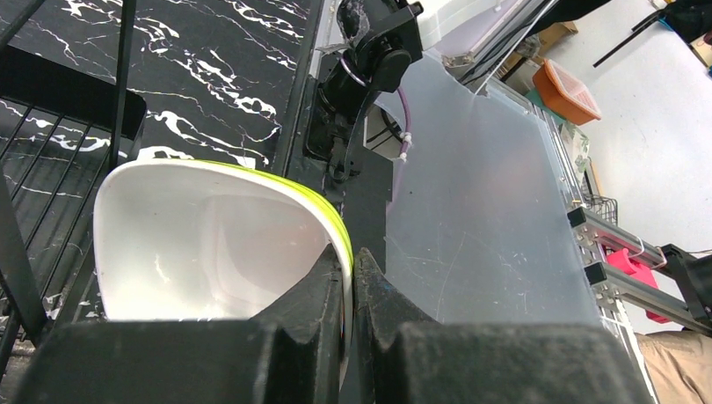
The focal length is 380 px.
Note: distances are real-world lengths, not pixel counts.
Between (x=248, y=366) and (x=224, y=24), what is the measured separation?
49.2 centimetres

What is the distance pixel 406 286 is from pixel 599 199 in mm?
2175

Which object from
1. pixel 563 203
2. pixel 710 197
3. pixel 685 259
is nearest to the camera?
pixel 563 203

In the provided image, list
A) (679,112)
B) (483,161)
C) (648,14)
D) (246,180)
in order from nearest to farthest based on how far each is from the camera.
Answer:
(246,180) → (483,161) → (679,112) → (648,14)

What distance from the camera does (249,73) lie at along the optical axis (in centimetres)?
42.5

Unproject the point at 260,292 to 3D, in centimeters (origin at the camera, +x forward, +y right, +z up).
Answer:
(15.0, -3.8, -3.6)

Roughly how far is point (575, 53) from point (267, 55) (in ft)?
9.93

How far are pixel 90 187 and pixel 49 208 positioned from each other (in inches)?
1.11

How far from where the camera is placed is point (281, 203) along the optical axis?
0.14m

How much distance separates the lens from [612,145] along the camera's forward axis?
2302 mm

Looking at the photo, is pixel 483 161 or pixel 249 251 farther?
pixel 483 161

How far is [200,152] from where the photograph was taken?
34.0cm

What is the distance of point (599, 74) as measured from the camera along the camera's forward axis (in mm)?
2554

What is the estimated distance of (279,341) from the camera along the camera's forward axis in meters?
0.04

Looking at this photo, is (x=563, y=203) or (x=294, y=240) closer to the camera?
(x=294, y=240)

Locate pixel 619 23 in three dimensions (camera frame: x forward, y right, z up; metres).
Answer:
(2.554, 1.776, 1.203)

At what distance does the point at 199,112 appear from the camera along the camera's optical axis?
0.36 metres

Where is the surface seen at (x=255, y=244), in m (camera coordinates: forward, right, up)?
(0.144, -0.038, -0.016)

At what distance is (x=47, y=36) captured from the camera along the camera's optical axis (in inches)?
12.51

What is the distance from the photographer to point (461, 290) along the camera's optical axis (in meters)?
0.43

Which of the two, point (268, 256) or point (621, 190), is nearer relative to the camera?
point (268, 256)

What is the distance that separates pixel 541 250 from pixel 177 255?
1.786ft

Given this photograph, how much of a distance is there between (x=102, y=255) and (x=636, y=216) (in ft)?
8.14
